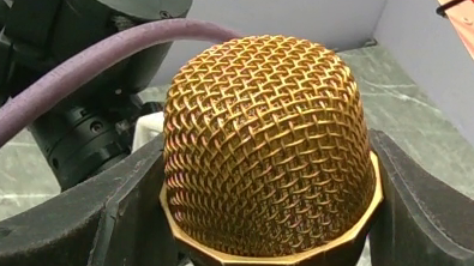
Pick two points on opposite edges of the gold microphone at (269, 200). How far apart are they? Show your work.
True size ≈ 4.6 cm
Edges: (161, 200), (381, 200)
Size in the image = 381 − 161 = 220 px
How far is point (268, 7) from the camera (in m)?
0.831
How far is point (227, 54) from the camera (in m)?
0.110
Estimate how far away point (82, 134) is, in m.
0.248
